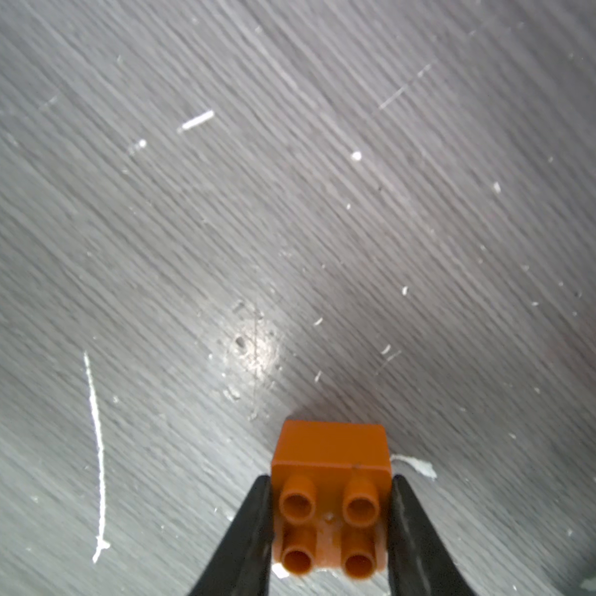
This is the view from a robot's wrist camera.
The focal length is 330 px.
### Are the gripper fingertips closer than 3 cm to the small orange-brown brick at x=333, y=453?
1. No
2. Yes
2

